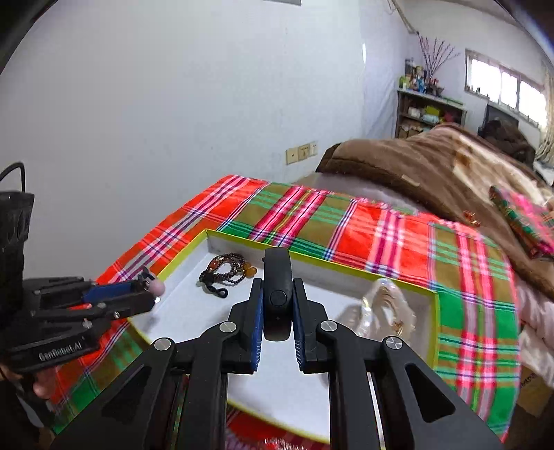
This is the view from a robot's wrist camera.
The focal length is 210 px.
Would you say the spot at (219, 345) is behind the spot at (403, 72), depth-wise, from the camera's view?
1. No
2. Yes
1
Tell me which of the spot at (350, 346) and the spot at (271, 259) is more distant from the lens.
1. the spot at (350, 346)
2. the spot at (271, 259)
2
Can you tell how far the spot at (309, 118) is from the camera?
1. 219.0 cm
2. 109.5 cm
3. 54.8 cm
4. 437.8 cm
2
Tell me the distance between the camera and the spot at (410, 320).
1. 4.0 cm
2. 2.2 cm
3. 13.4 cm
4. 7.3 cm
3
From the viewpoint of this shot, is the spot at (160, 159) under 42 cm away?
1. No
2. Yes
1
